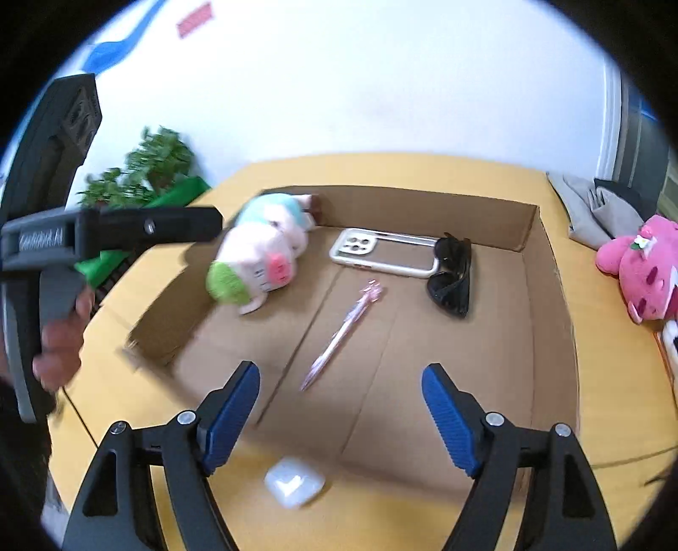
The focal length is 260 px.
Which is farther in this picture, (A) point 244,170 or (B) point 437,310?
(A) point 244,170

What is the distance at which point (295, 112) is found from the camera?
728 mm

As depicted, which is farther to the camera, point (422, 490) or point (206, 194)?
point (206, 194)

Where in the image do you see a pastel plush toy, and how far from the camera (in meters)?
[258, 254], 0.279 meters

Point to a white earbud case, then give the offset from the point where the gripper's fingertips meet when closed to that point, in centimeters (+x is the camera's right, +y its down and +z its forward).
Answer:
(295,483), offset (-3.9, 12.4, 4.3)

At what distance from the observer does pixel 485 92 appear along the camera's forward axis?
18.98 inches

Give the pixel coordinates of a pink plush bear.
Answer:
(640, 266)

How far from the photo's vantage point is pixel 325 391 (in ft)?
0.80

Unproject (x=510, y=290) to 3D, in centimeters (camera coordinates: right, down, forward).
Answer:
(22.0, -0.2, 28.6)

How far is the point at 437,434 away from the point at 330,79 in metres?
0.90

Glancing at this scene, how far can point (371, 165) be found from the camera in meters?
0.66

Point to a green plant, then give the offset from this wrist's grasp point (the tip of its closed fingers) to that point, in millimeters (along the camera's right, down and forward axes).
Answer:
[144, 169], offset (-864, -578, 676)

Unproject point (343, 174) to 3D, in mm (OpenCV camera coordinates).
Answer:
(7, -311, 638)

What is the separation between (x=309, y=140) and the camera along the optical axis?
0.80m

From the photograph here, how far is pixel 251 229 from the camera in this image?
0.997 ft

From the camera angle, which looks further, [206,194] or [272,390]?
[206,194]

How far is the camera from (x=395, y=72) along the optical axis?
53.8 cm

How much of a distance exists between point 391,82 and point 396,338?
0.73 meters

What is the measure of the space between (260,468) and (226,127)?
112.3cm

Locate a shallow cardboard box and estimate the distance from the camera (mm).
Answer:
(546, 305), 213 mm

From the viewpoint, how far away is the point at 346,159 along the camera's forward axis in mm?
728

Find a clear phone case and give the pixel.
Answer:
(381, 252)

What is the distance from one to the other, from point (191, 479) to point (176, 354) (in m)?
0.32
